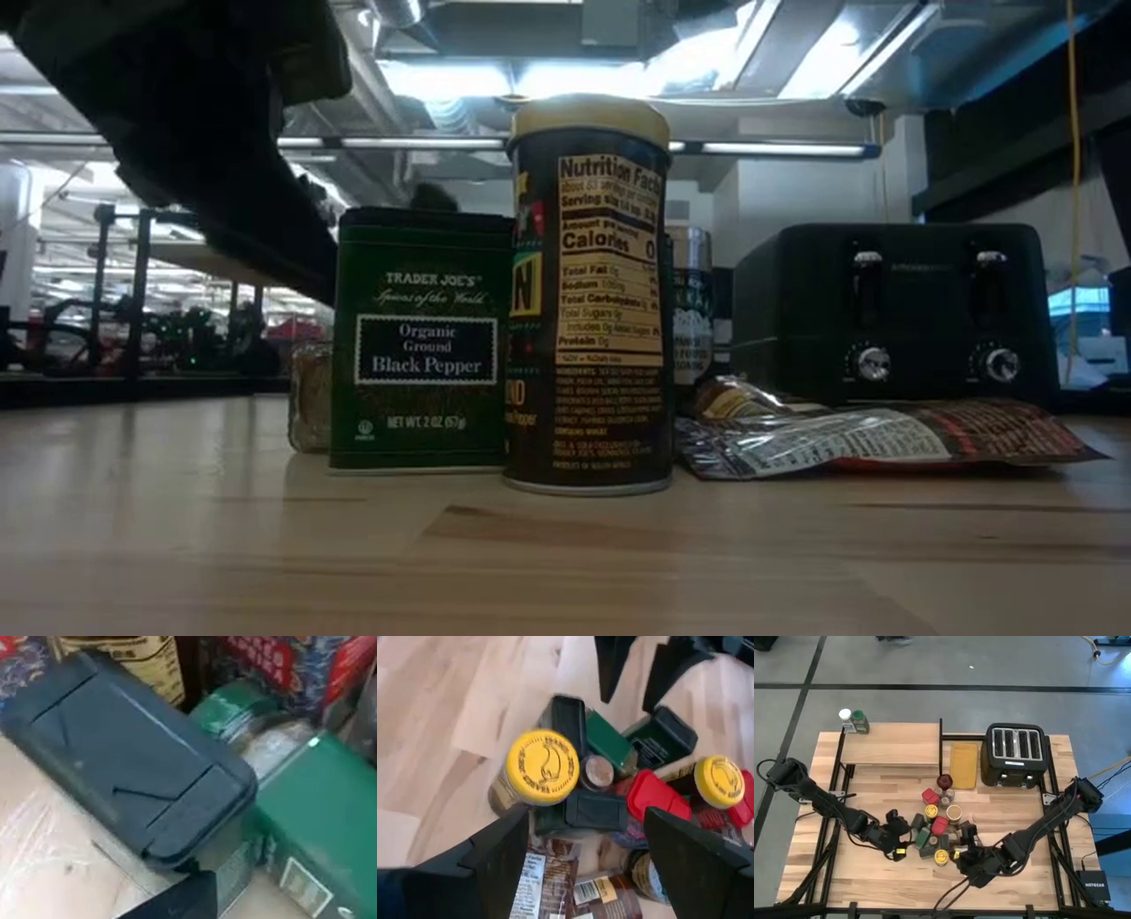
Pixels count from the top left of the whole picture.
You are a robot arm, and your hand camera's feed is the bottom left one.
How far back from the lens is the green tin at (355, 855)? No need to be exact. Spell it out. Thirteen centimetres.
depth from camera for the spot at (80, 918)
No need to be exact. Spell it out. Seventeen centimetres.
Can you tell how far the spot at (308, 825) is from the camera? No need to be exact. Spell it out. Thirteen centimetres.
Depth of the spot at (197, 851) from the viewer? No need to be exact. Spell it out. Ten centimetres.
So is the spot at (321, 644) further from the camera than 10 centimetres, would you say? Yes.
